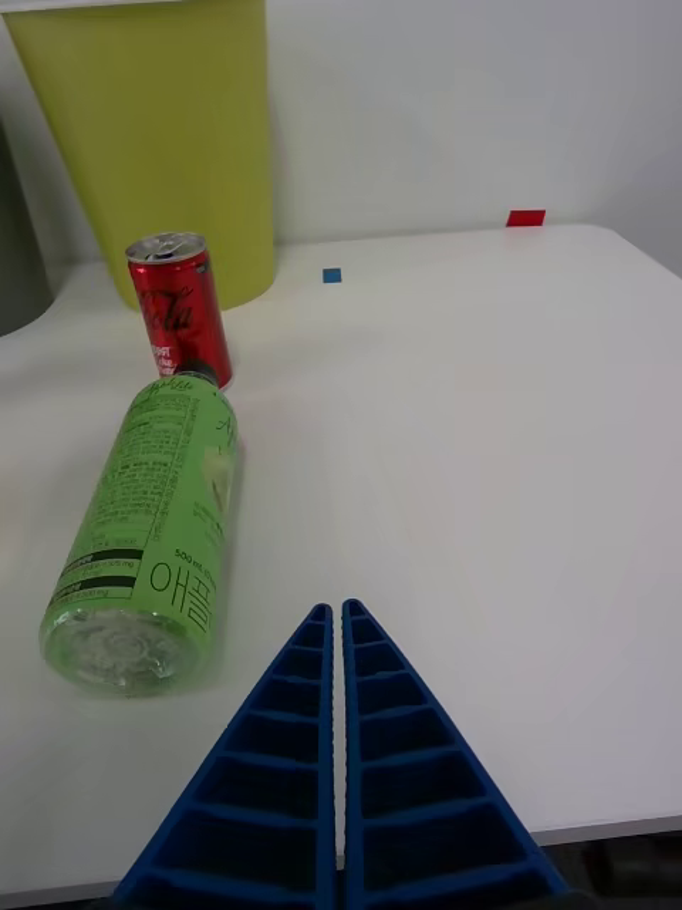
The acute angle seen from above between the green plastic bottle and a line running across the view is 90 degrees.
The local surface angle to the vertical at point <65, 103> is 9 degrees.
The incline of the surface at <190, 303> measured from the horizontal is 89 degrees.
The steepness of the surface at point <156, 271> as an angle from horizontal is 84 degrees.
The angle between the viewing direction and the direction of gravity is 50 degrees.
